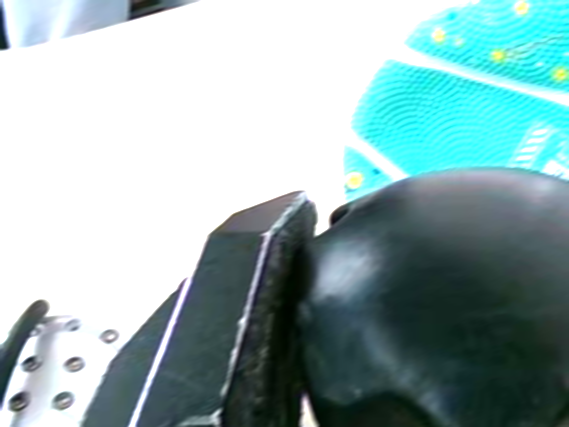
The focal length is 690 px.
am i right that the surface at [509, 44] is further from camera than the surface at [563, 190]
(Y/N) Y.
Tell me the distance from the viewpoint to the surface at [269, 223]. Around 7.9 cm.
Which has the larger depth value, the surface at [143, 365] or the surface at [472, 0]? The surface at [472, 0].
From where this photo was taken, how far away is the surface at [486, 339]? Around 6.1 cm.
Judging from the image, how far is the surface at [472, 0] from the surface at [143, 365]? Around 16.8 cm.
